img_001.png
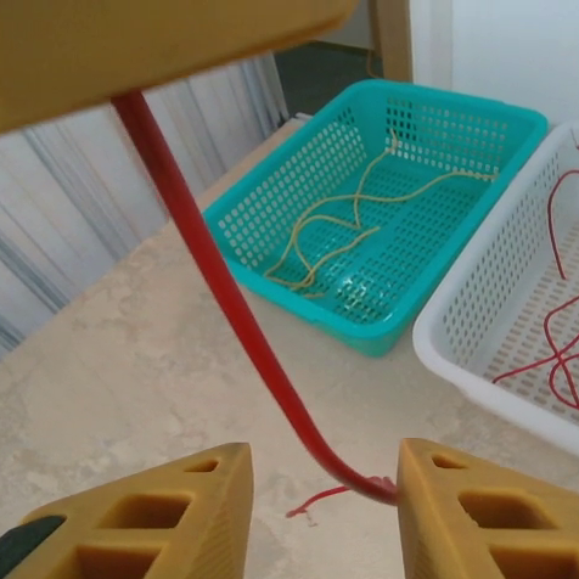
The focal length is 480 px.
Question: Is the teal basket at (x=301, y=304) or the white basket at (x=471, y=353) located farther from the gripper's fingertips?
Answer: white basket

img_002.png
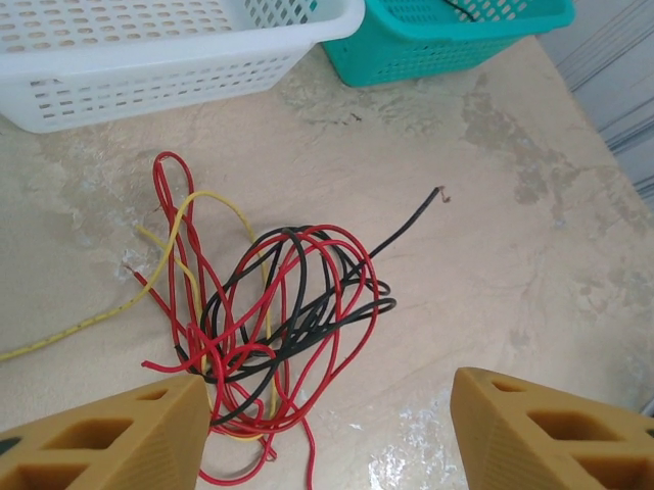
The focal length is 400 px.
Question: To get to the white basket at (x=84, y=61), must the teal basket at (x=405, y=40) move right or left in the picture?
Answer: left

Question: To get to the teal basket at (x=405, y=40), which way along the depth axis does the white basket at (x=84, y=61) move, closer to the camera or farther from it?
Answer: farther

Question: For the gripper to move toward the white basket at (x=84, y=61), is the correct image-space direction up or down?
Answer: up

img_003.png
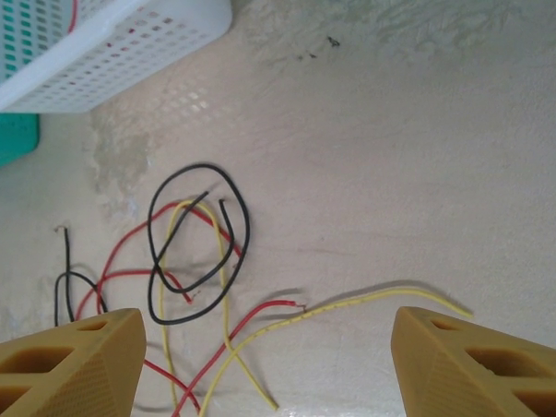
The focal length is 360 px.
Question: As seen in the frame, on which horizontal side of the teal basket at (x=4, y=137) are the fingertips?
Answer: right

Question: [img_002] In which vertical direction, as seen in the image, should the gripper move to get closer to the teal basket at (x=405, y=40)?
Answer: up

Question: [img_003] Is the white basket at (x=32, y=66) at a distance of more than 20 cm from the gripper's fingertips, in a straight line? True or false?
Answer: True

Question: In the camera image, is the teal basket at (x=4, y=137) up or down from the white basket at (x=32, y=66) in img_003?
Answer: down

